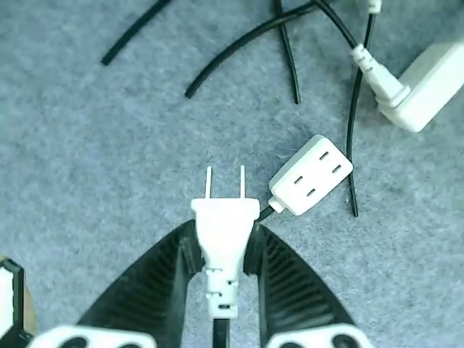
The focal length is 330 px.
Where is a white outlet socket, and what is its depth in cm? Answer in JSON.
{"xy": [311, 177], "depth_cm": 19.7}
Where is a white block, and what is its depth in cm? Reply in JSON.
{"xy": [432, 79], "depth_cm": 17.4}
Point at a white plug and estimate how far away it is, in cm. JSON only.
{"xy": [223, 233], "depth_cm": 12.0}
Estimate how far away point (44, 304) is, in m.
0.248
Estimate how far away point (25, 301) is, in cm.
24.7
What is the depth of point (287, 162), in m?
0.213
